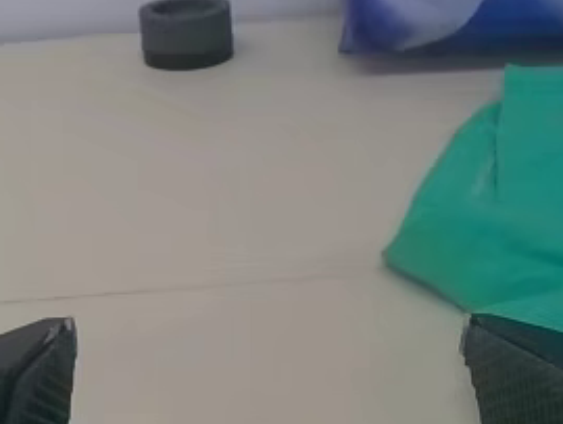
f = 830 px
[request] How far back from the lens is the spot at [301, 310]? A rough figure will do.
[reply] 11in
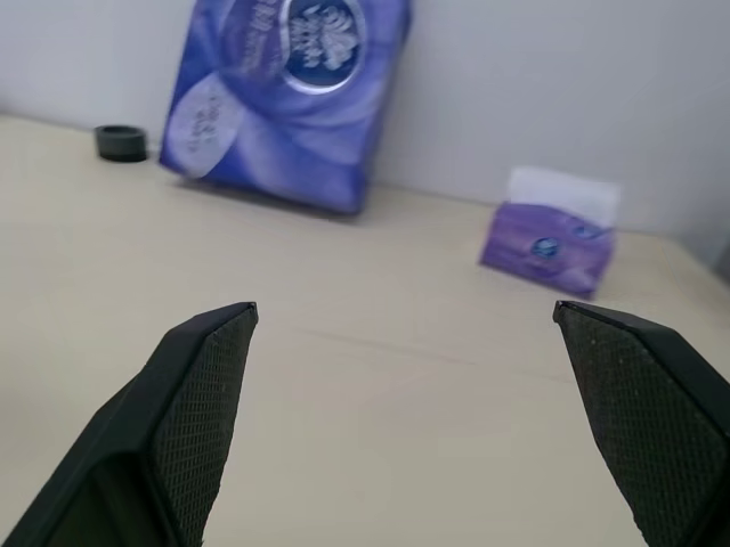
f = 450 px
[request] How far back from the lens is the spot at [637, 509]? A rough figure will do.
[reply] 3in
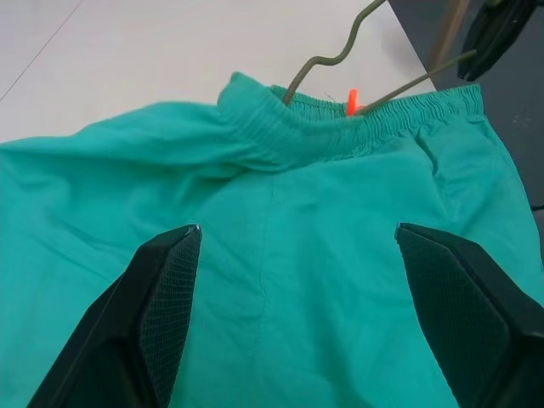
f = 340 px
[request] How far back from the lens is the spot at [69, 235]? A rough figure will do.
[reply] 6in
